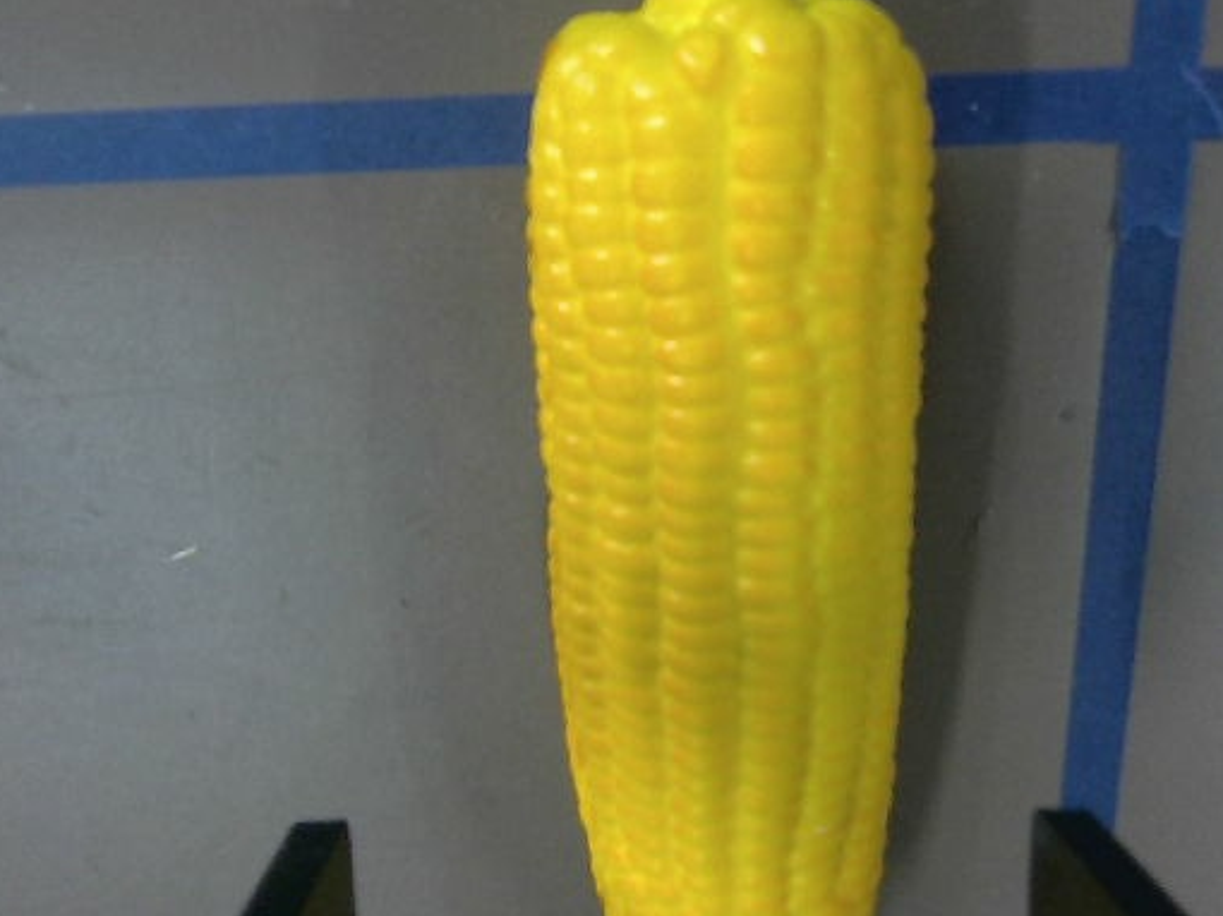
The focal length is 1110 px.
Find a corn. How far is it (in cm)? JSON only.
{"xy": [732, 147], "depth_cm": 11.4}
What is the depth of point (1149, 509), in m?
0.176
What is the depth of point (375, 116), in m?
0.158
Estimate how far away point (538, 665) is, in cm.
18.4
